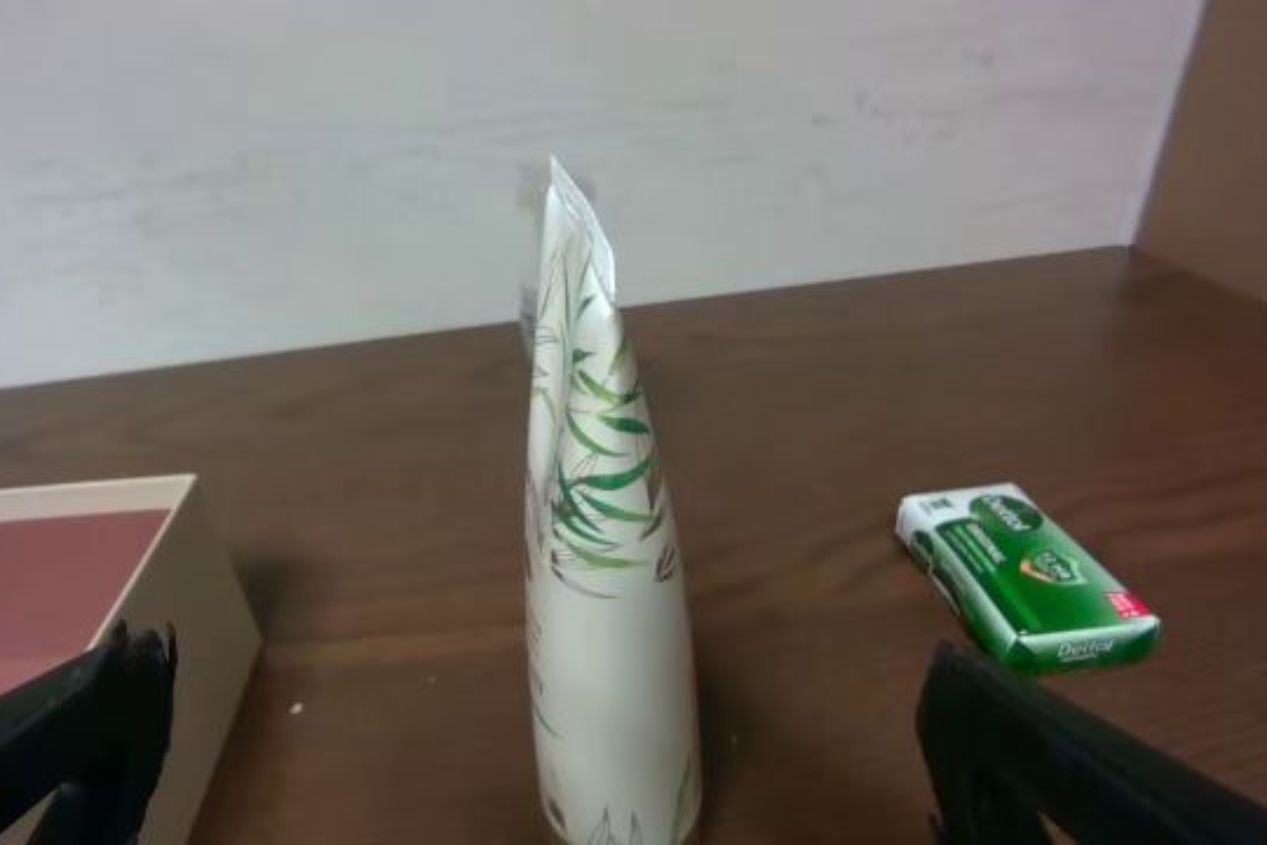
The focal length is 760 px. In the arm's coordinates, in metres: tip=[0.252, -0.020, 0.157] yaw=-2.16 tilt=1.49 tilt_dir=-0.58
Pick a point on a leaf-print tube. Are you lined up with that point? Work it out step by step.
Leaf-print tube: at (606, 517)
Where the gripper would land if it went straight down: below the image
Offset right in the image ≈ 0.010 m
Offset up in the image ≈ 0.068 m
Image right, in the arm's axes = (cos(yaw), sin(yaw)) = (cos(-2.16), sin(-2.16)) = (-0.556, -0.831)
Image up, in the arm's axes = (-sin(yaw), cos(yaw)) = (0.831, -0.556)
Move = offset right * image right + offset up * image up = 0.010 * (-0.556, -0.831) + 0.068 * (0.831, -0.556) = (0.051, -0.046) m
Target = tip + move = (0.252, -0.020) + (0.051, -0.046) = (0.303, -0.066) m
Distance to move = sqrt(0.051^2 + (-0.046)^2) = 0.069 m
Lined up (within 0.02 m)? 0.069 >= 0.02, so no
